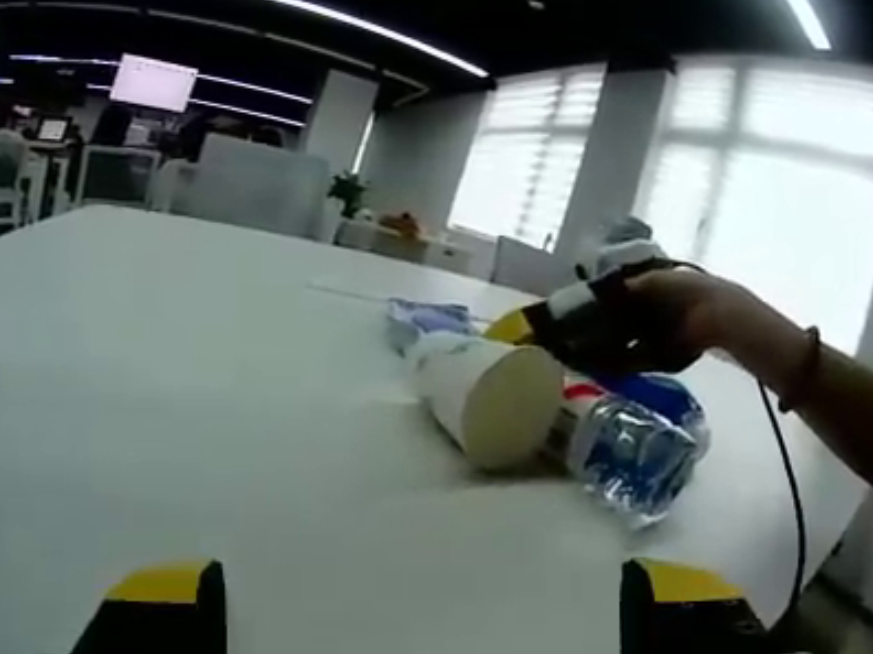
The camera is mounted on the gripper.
Question: To grasp the paper cup at <490, 390>, what opening width is needed, in centimetres?
Answer: Approx. 8.3 cm.

Question: what depth is the bottle at <636, 456> at
(Unit: centimetres)
Answer: Approx. 24.2 cm.

Question: What's the depth to the paper cup at <490, 390>, in centimetres?
Answer: Approx. 25.2 cm.

